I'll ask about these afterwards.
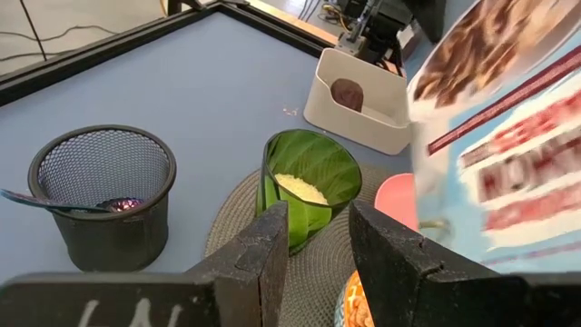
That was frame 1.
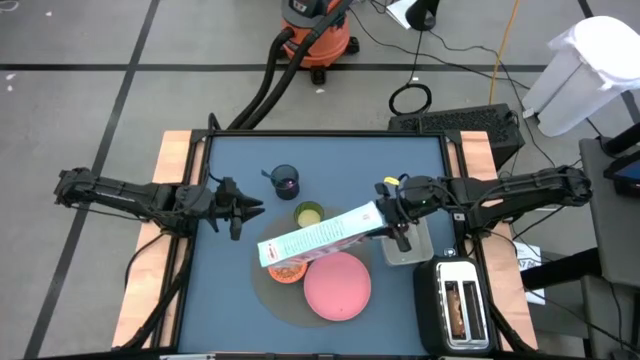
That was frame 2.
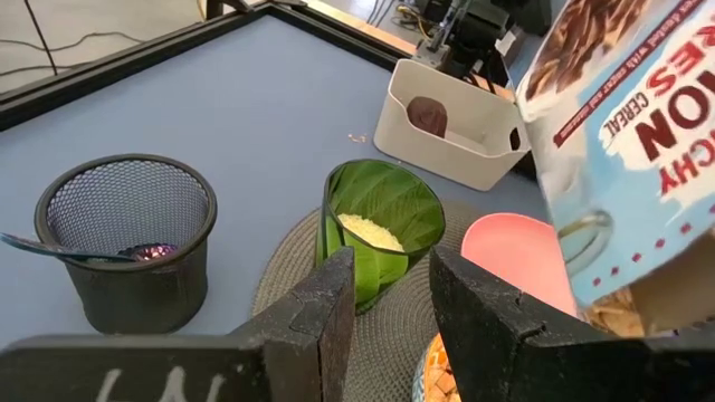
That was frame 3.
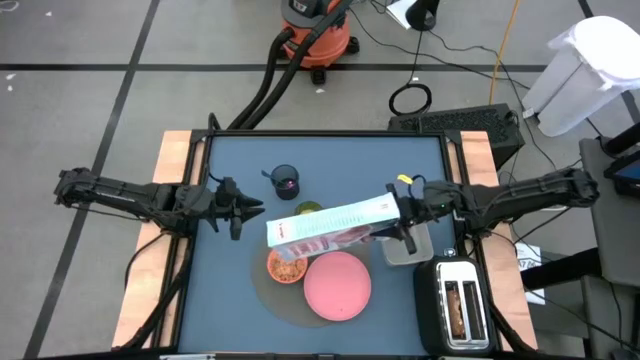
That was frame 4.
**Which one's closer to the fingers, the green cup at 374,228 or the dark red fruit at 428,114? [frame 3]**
The green cup.

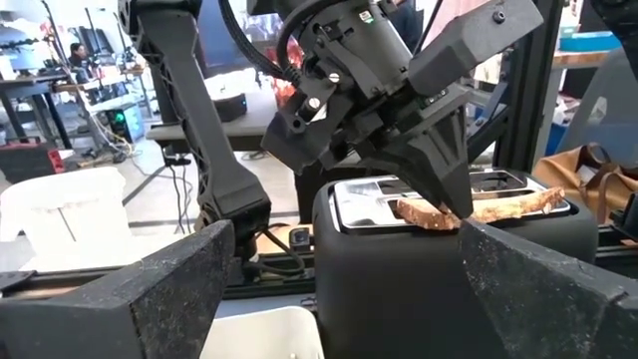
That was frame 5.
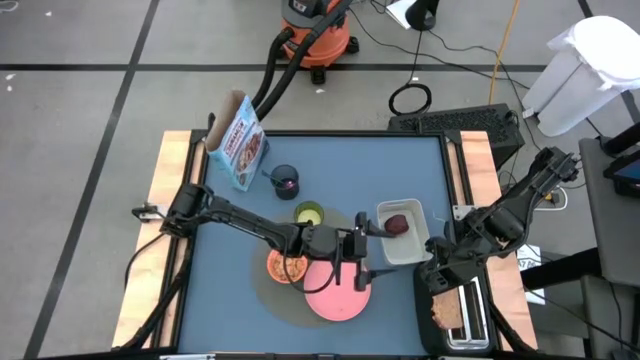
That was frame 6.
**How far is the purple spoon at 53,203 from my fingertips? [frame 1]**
About 0.165m.

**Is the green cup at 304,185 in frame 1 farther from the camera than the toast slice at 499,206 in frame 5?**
Yep.

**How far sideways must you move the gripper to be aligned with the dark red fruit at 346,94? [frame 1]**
0.076m to the right.

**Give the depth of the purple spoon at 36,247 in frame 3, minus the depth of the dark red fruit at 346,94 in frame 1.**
-0.314m.

